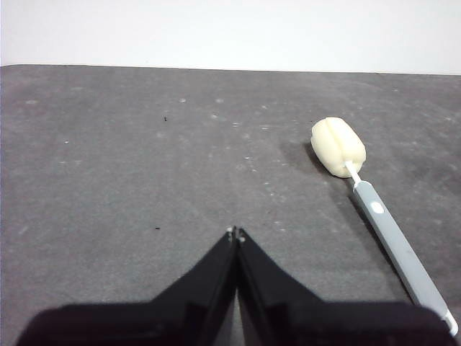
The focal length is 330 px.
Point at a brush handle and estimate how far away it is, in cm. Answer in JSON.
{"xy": [421, 288], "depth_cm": 25.0}
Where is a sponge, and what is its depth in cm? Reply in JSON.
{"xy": [335, 142], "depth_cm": 38.5}
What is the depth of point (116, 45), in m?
0.669
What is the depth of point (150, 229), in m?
0.299
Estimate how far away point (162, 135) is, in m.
0.453
